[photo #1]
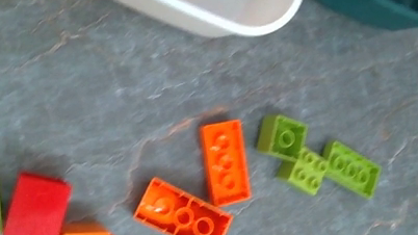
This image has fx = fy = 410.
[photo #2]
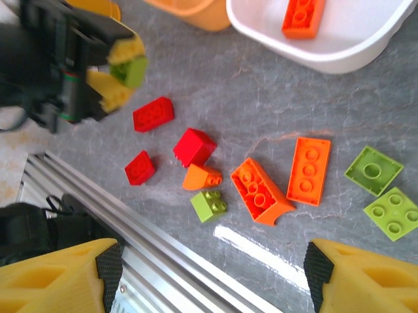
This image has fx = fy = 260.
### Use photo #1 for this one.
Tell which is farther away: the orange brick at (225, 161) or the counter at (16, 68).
The orange brick

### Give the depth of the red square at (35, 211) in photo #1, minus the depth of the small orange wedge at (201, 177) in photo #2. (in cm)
-5.4 cm

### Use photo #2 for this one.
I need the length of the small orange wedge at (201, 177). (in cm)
4.2 cm

